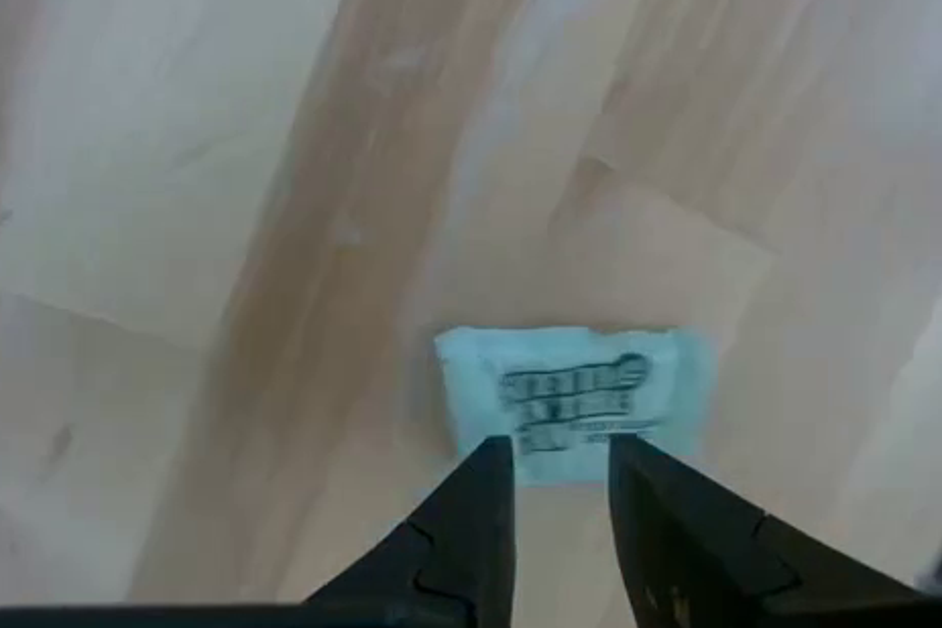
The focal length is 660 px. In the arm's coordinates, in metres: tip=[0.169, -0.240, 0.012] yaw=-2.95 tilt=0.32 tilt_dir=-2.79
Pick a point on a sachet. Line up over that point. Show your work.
Sachet: pixel (574, 391)
Where the gripper would land: (513, 407)
Error right in the picture ~ 0.014 m
Error up in the picture ~ 0.001 m
Picture right, in the arm's axes = (cos(yaw), sin(yaw)) = (cos(-2.95), sin(-2.95)) = (-0.982, -0.190)
Picture up, in the arm's axes = (-sin(yaw), cos(yaw)) = (0.190, -0.982)
Move = error right * picture right + error up * picture up = 0.014 * (-0.982, -0.190) + 0.001 * (0.190, -0.982) = (-0.014, -0.004) m
Target = tip + move = (0.169, -0.240) + (-0.014, -0.004) = (0.155, -0.244) m
Distance to move = sqrt((-0.014)**2 + (-0.004)**2) = 0.015 m
Lined up before the move (within 0.02 m)? 0.015 < 0.02, so yes
